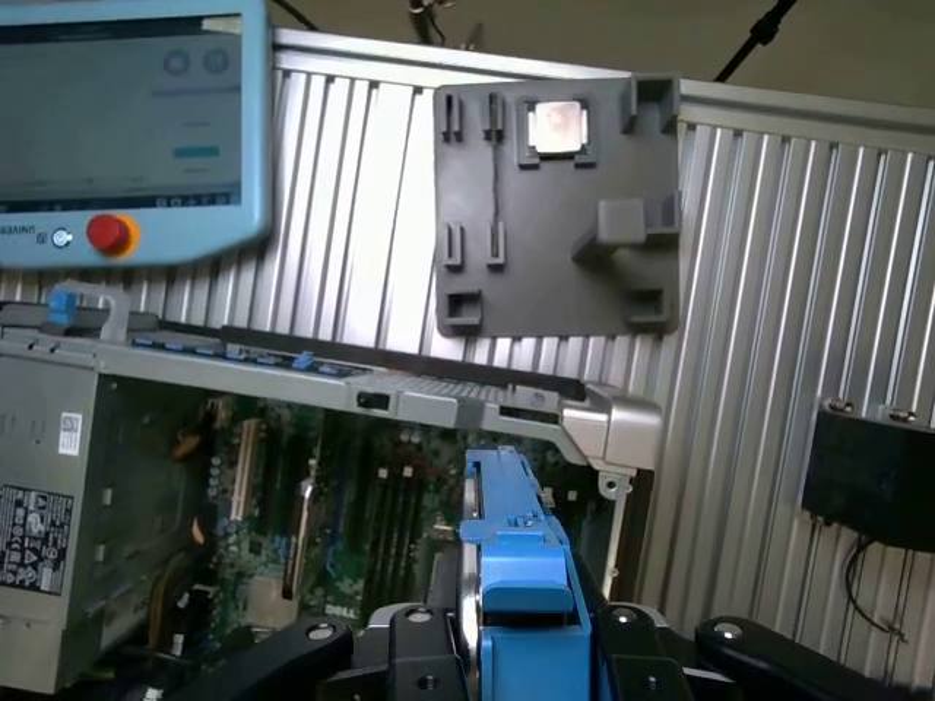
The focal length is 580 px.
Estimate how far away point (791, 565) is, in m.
0.493
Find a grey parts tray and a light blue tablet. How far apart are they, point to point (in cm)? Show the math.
Grey parts tray: pixel (560, 212), depth ~ 49.1 cm
Light blue tablet: pixel (138, 101), depth ~ 48.3 cm
Offset across the image ~ 37.1 cm
Depth offset = 49.1 - 48.3 = 0.8 cm
Distance = sqrt(offset across the image**2 + depth offset**2) = sqrt(37.1**2 + 0.8**2) = 37.1 cm
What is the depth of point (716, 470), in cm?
49.5
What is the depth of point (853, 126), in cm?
48.4
